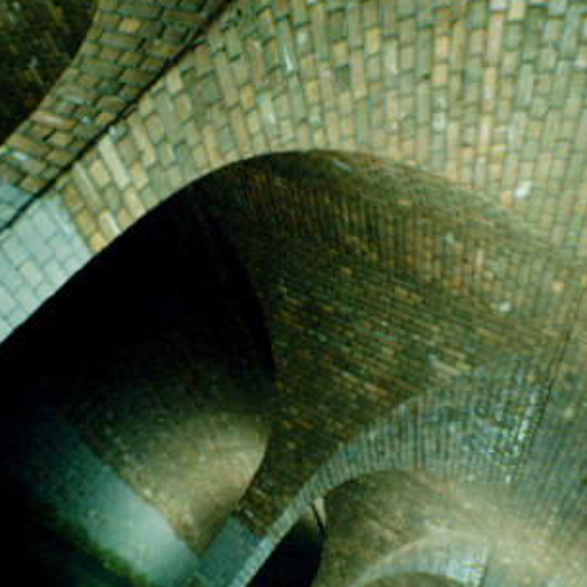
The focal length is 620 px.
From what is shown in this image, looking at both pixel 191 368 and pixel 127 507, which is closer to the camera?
pixel 191 368

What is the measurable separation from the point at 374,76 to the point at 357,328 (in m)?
3.51

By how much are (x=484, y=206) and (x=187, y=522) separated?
13.5 m

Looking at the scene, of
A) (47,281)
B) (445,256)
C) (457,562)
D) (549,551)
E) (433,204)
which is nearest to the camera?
(47,281)

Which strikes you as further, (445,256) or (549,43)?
(445,256)

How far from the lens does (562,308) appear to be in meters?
5.21

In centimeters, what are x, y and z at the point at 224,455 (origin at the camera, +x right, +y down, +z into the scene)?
(-170, 392, 1438)

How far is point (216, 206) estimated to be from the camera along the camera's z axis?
23.6ft

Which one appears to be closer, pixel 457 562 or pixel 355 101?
pixel 355 101

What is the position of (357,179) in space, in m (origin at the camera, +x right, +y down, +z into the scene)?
(0.51, -0.93, 5.35)

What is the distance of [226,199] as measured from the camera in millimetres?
6959

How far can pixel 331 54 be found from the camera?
346 centimetres

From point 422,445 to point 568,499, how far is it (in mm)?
1708

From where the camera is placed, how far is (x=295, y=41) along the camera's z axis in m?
3.32

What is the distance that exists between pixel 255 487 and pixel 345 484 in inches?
175

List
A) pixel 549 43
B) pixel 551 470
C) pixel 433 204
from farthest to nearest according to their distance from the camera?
pixel 551 470 > pixel 433 204 > pixel 549 43

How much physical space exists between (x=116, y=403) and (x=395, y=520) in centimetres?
550

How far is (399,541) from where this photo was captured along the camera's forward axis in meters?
10.5

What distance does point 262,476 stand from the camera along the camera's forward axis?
22.7ft

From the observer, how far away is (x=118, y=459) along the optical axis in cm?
1214

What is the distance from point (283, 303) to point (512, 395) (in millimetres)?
2642

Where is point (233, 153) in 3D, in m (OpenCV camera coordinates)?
(-0.35, -0.77, 3.54)

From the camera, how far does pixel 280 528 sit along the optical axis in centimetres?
680
